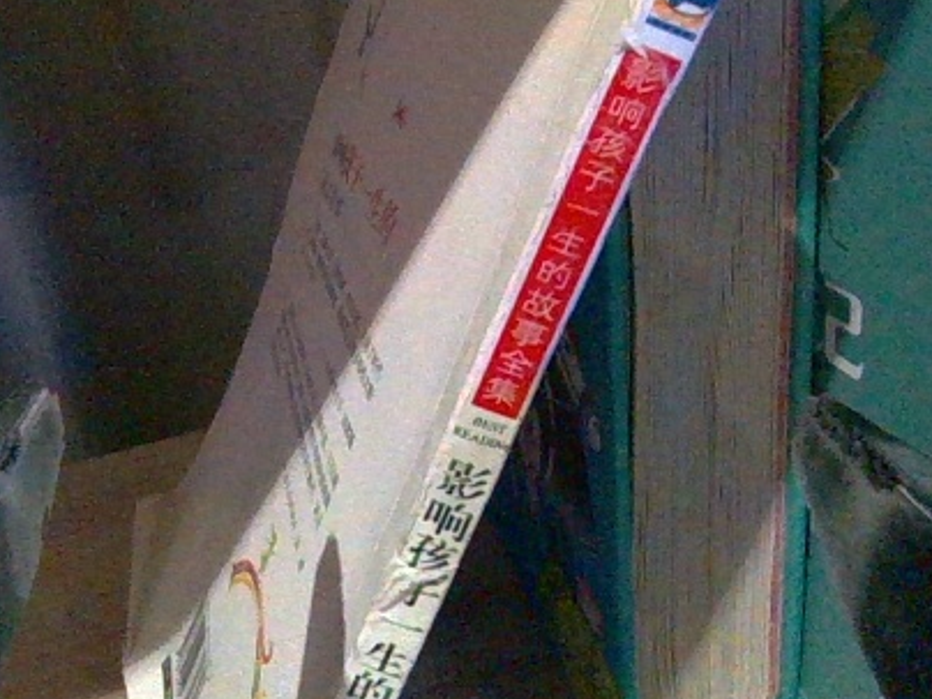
- Which edge should a side-to-side scan start from, left or right, if the paperback at (391, 427) is meant to come after the thicker teal-covered book at (713, 243)?
= right
- Working up from the photo's lower edge, would the paperback at (391, 427) be met later than the thicker teal-covered book at (713, 243)?
= no
- For a viewer looking at a mirror reflection of this photo, which item sits on the right-hand side, the paperback at (391, 427) or the thicker teal-covered book at (713, 243)?
= the paperback
